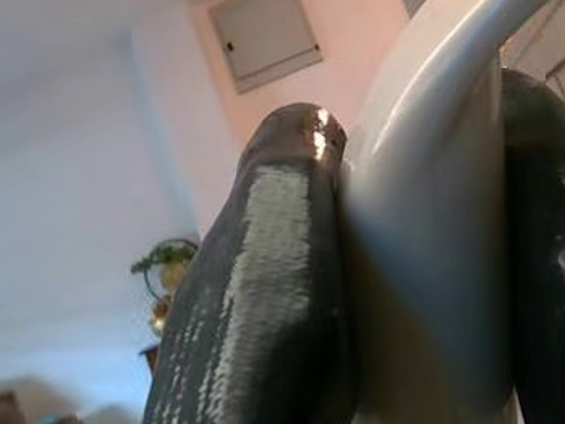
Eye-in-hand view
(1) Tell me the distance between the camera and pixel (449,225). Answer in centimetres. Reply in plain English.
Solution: From where the picture was taken, pixel (449,225) is about 6.6 cm away.
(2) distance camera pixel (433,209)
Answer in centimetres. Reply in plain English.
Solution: The depth at pixel (433,209) is 6.6 cm.
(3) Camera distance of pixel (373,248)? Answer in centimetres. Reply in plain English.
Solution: The photo places pixel (373,248) at a depth of 6.8 cm.
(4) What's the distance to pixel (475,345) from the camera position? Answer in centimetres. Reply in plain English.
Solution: From the viewpoint of this photo, pixel (475,345) is 7.0 cm away.
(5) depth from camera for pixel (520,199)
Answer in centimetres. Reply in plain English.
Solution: The camera's distance to pixel (520,199) comes out to 6.6 cm.
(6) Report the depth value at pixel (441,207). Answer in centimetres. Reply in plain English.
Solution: The depth of pixel (441,207) is 6.5 cm.
